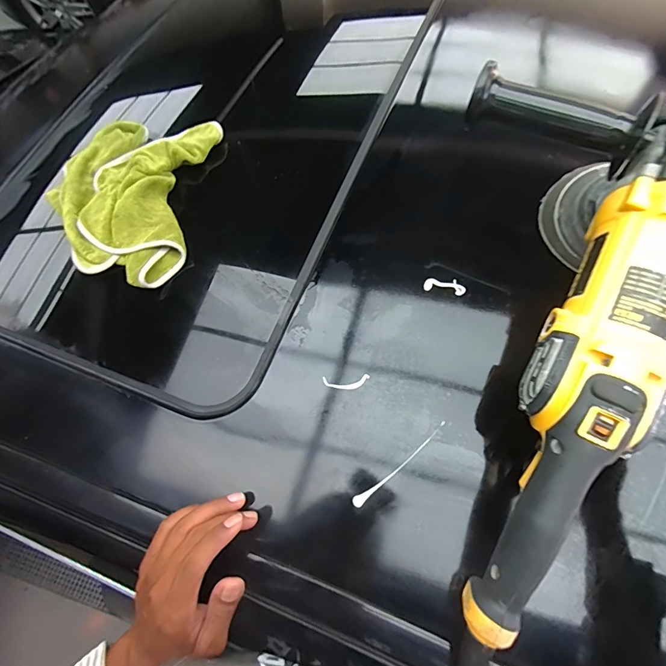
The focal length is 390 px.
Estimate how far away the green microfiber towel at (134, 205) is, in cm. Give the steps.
Opposite edges: (218, 122), (79, 271)
True span ≈ 25.8 cm
Apparent span = sqrt((218 - 79)^2 + (271 - 122)^2) = 204 px
Distance = focal length * true span / apparent span = 390 * 25.8 / 204 = 49.3 cm
